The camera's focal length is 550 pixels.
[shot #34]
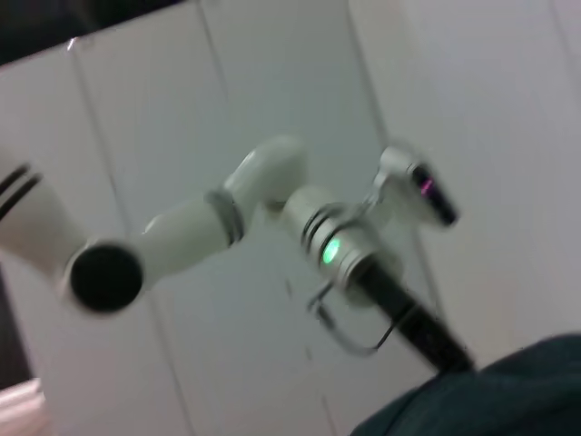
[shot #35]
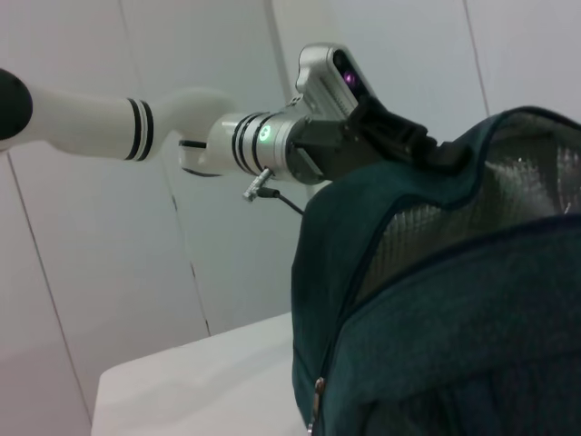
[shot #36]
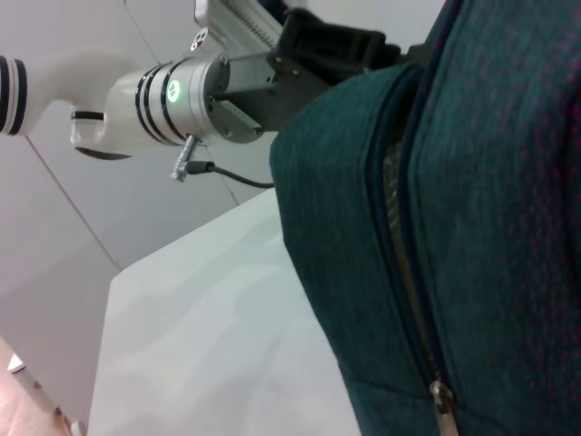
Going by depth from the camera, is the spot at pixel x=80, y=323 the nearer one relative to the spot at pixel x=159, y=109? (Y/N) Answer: N.
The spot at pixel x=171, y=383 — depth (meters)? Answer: 0.43 meters.
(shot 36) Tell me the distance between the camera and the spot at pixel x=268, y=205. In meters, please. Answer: 0.67 meters.
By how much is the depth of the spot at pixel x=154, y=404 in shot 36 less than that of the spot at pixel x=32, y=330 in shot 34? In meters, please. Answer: 1.02 meters.
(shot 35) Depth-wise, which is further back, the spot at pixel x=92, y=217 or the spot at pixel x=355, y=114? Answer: The spot at pixel x=92, y=217.
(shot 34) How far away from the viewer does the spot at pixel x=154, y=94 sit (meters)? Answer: 1.36 meters.
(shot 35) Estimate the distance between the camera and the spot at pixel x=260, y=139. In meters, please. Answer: 0.50 meters.
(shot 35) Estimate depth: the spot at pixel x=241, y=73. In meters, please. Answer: 1.33 meters.
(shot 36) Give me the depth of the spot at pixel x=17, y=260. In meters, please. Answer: 1.38 meters.
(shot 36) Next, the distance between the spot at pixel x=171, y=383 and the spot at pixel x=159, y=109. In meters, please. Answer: 0.21 meters.
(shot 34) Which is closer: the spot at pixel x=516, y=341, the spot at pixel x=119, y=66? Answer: The spot at pixel x=516, y=341.
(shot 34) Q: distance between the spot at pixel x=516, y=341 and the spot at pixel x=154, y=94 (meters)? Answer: 0.99 meters.
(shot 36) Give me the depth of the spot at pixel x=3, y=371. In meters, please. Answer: 2.35 meters.
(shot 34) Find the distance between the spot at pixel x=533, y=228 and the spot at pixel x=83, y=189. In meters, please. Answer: 1.06 meters.
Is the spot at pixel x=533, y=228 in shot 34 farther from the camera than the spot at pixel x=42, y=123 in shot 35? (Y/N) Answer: Y.
